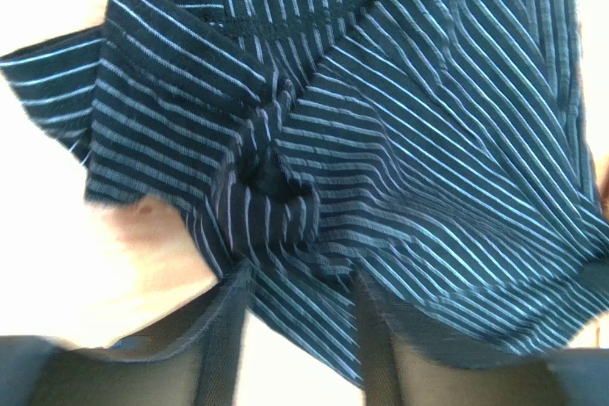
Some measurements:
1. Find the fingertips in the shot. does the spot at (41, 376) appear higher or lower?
lower
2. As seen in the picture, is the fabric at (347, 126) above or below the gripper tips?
above
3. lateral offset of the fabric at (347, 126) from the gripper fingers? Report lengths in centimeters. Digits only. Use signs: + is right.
+1.8
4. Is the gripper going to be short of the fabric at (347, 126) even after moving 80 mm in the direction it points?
no
